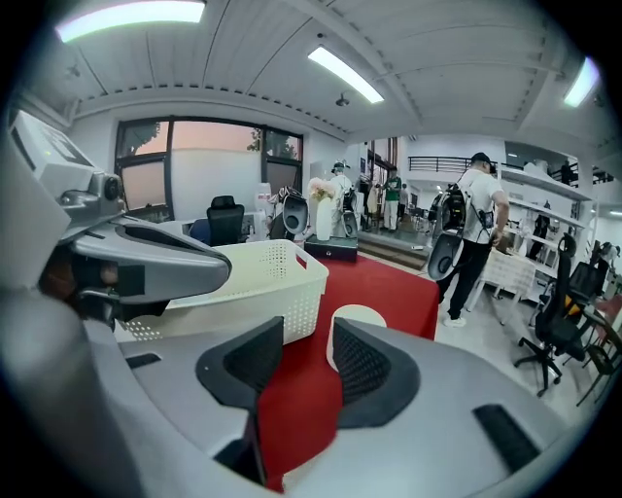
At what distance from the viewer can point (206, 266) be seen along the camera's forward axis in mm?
92

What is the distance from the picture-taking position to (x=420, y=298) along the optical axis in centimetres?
38.0

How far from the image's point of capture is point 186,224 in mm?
1962

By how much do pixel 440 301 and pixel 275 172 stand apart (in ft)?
11.241

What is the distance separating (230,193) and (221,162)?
1.878ft

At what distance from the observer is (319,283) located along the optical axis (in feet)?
0.748

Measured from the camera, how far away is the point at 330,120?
266.2cm

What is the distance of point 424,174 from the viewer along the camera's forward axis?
4348 mm

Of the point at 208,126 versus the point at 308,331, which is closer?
the point at 308,331

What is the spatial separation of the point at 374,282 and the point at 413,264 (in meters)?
2.349

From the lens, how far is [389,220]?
392.4cm

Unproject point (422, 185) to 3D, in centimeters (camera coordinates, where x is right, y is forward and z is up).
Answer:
(421.9, 453.0, 236.3)

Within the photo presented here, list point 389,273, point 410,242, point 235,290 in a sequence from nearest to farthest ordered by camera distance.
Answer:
point 235,290, point 389,273, point 410,242

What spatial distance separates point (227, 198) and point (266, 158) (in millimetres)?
1453

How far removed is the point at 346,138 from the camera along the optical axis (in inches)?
129.17

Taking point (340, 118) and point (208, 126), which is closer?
point (208, 126)

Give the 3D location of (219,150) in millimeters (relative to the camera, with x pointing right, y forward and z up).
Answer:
(-1612, 2058, 1716)

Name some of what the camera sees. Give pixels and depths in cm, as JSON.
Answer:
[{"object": "mug", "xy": [358, 315], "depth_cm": 21.1}, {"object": "basket", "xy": [262, 268], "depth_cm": 42.5}]
